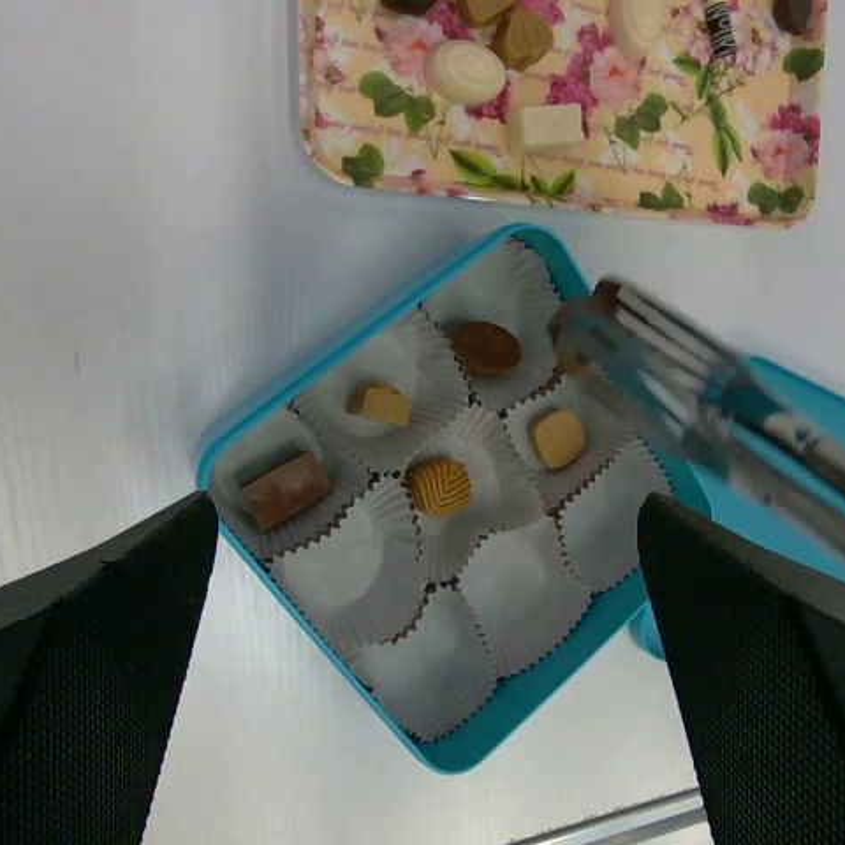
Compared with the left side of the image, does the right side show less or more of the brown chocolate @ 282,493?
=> less
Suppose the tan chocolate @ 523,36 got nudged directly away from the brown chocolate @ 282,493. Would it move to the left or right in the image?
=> right
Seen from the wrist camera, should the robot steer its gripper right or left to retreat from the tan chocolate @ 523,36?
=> left
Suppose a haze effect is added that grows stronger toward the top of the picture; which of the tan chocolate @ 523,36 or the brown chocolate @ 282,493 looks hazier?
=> the tan chocolate
